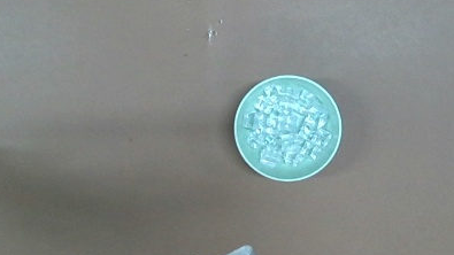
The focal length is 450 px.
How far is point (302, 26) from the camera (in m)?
0.593
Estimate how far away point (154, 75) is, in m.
0.608
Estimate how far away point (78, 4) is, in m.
0.599
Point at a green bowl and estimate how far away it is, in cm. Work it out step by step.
Pixel: (282, 172)
Edges: (233, 128), (340, 128)
Size in the image = 340 - 233 = 107 px
Actual size ~ 13.6 cm
Depth = focal length * actual size / size in the image = 450 * 13.6 / 107 = 57.2 cm
